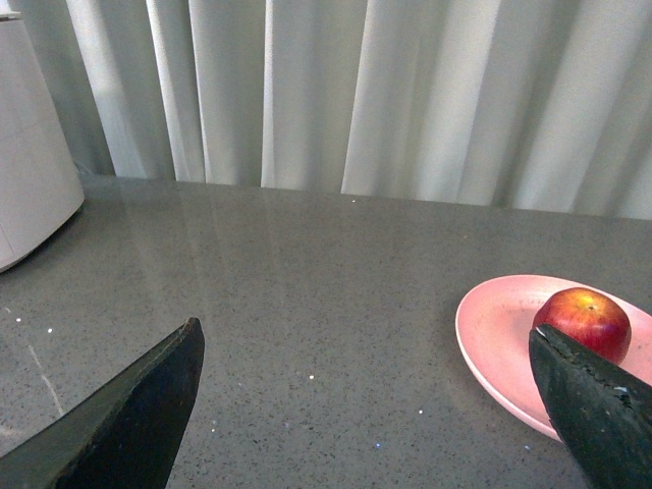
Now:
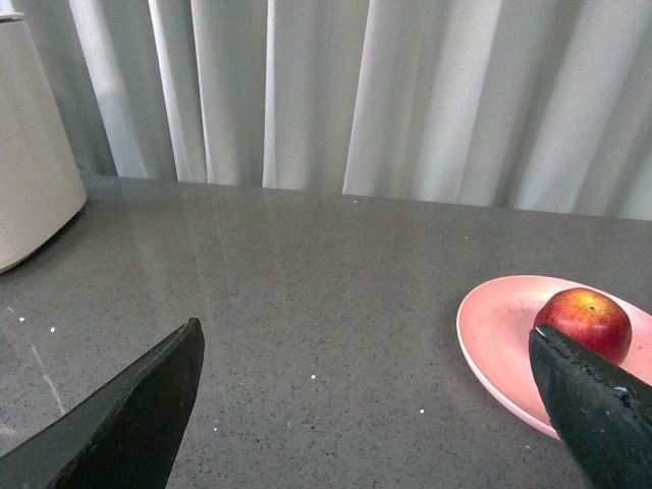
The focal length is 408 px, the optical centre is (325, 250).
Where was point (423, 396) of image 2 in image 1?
[421, 397]
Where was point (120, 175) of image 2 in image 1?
[118, 175]
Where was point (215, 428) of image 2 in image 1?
[213, 429]
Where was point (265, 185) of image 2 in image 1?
[263, 185]
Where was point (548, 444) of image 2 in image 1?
[547, 445]
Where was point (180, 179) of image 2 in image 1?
[179, 179]
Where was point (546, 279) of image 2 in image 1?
[545, 279]
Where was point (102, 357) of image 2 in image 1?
[99, 357]
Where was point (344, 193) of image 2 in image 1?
[343, 192]
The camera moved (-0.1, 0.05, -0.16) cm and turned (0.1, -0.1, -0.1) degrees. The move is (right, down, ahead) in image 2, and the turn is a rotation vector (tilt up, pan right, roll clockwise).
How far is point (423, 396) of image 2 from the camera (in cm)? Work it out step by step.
Same point in image 1: (421, 397)
Lens distortion: small
Without the rotation = (421, 397) rotated by (-0.1, 0.1, 0.1) degrees = (422, 398)
Parallax in y = 398 - 396 = 2 px, too small to triangulate
Depth ≈ 37.1 cm
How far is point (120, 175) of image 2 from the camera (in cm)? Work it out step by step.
Same point in image 1: (118, 175)
Lens distortion: small
Without the rotation = (118, 175) rotated by (-0.1, 0.1, 0.1) degrees = (119, 175)
Parallax in x = 119 - 120 = -1 px, too small to triangulate
Depth ≈ 82.7 cm
